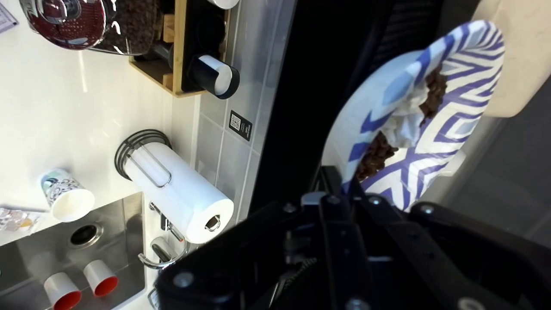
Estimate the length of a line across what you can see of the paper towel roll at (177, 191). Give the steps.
True size: about 12.7 cm
Edge pixels: (161, 211), (195, 171)
Size in the image = sqrt((195 - 161)^2 + (211 - 171)^2) = 52 px
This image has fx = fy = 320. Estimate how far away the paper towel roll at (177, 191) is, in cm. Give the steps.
Distance = focal length * true size / size in the image = 320 * 12.7 / 52 = 78.2 cm
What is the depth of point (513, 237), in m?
0.10
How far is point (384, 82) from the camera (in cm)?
14.3
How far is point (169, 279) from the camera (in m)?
0.09
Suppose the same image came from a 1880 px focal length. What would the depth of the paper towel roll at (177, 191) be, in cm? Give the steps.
Distance = focal length * true size / size in the image = 1880 * 12.7 / 52 = 459.2 cm
